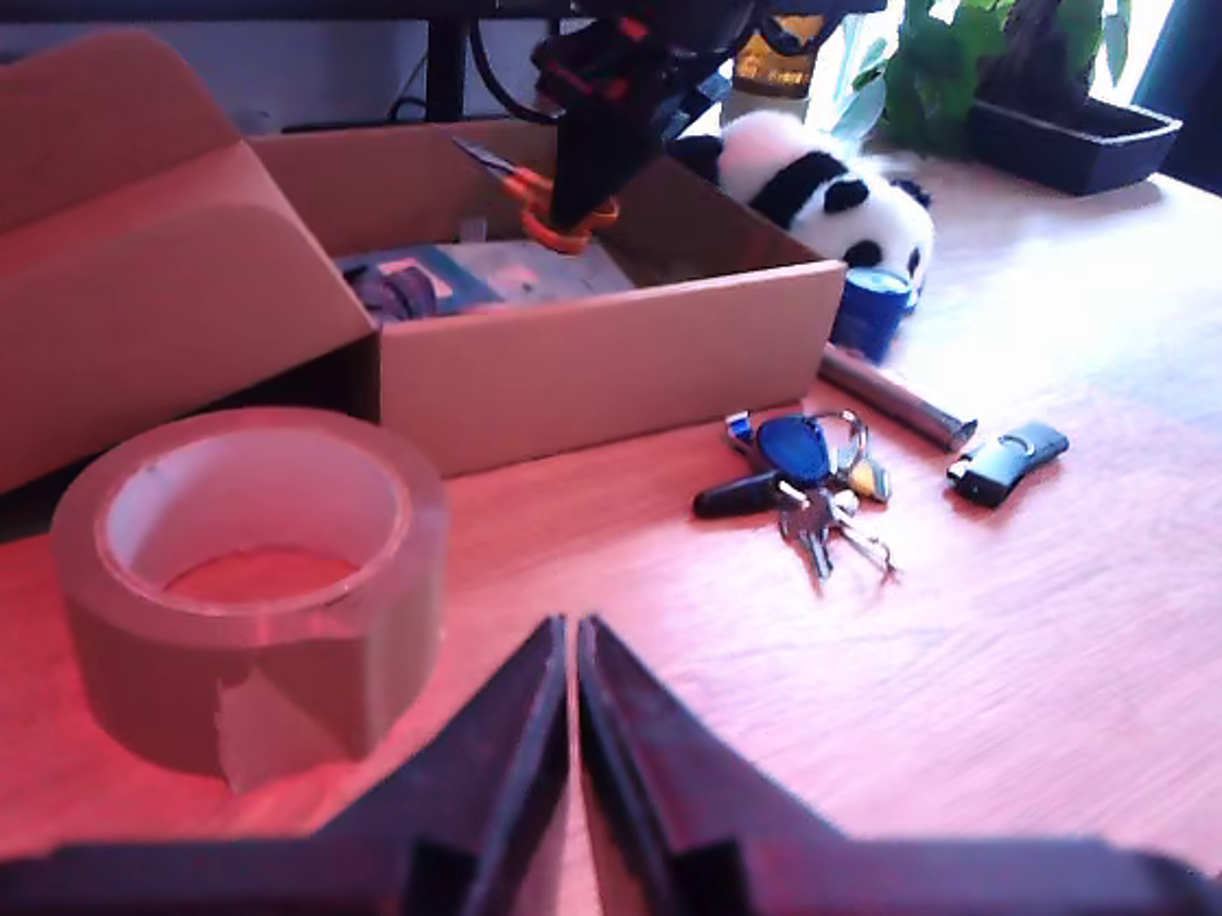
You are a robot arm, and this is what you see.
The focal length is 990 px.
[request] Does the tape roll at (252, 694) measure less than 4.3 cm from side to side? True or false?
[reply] False
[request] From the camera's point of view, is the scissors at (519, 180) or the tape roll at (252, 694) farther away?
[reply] The scissors
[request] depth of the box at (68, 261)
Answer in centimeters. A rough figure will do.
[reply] 28 cm
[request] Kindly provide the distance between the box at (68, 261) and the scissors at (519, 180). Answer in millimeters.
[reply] 220 mm
